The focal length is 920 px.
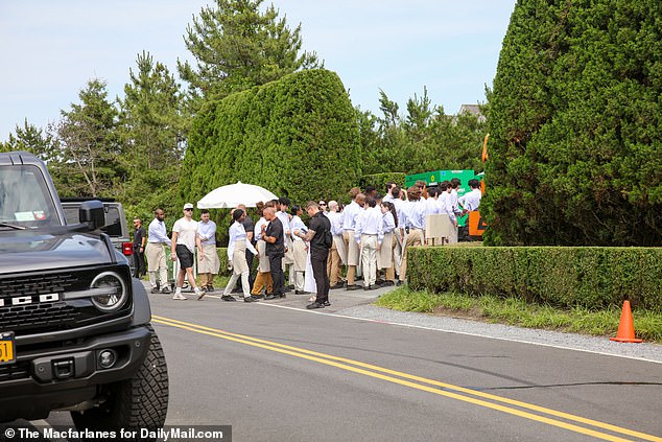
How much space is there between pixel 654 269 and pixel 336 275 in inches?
420

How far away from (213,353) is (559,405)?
15.6 ft

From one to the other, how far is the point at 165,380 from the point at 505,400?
10.6 feet

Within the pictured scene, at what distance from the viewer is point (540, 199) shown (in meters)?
15.5

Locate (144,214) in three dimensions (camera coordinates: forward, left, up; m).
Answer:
(46.97, 9.52, 0.32)

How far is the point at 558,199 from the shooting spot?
591 inches

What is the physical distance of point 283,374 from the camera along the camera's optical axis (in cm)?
927

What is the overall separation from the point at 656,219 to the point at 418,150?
3258 centimetres

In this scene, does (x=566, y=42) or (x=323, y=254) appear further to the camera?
(x=323, y=254)

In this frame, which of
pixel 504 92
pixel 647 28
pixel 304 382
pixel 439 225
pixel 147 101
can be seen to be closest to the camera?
pixel 304 382

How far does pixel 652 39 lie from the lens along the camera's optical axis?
13484mm

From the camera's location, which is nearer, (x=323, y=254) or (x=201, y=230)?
(x=323, y=254)

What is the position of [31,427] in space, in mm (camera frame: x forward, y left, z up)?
(7051, 2294, -1585)

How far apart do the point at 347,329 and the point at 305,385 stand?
206 inches

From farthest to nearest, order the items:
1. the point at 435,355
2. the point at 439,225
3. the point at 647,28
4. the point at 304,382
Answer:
the point at 439,225 > the point at 647,28 > the point at 435,355 > the point at 304,382

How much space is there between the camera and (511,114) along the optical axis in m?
16.0

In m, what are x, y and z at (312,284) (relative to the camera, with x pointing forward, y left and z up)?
(19.08, 0.38, -1.32)

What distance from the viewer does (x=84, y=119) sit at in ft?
226

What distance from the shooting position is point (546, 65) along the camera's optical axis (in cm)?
1544

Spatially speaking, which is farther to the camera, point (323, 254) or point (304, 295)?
point (304, 295)

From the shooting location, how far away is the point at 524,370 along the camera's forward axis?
9.49 metres

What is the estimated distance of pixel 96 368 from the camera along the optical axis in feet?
16.9

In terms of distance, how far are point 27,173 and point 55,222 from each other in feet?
1.75
